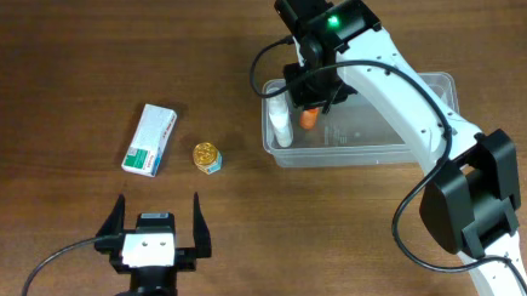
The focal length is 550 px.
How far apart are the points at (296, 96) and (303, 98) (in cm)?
1.1
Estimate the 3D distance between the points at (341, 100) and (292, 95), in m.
0.08
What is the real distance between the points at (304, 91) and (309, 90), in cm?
0.7
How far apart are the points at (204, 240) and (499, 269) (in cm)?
37.1
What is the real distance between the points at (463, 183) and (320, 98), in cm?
31.3
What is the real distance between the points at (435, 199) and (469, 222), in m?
0.04
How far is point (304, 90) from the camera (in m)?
0.79
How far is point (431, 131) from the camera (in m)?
0.56
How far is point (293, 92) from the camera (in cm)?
78.7
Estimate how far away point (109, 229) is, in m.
0.71
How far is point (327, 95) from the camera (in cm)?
79.4
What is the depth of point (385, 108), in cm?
60.2
